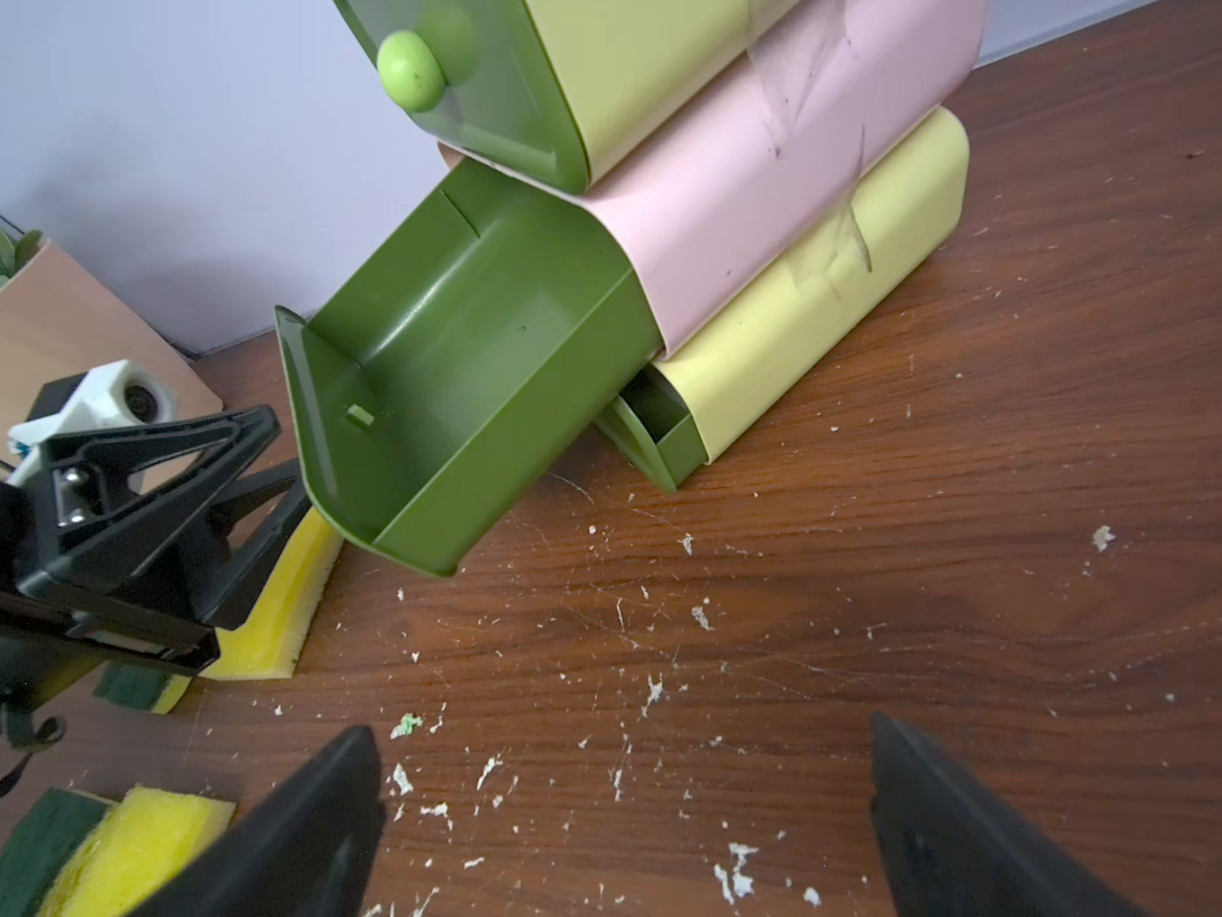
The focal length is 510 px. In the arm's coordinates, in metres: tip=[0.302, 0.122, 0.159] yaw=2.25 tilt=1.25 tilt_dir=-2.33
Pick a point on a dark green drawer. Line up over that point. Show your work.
Dark green drawer: pixel (478, 350)
Going straight down, the gripper lands at: (747, 865)
Error right in the image ≈ -0.094 m
Error up in the image ≈ 0.216 m
Image right, in the arm's axes = (cos(yaw), sin(yaw)) = (cos(2.25), sin(2.25)) = (-0.628, 0.778)
Image up, in the arm's axes = (-sin(yaw), cos(yaw)) = (-0.778, -0.628)
Move = error right × image right + error up × image up = -0.094 × (-0.628, 0.778) + 0.216 × (-0.778, -0.628) = (-0.109, -0.209) m
New position = tip + move = (0.302, 0.122) + (-0.109, -0.209) = (0.193, -0.087) m
Distance to move = √((-0.109)² + (-0.209)²) = 0.236 m
Lined up before the move (within 0.02 m)? 0.236 ≥ 0.02, so no
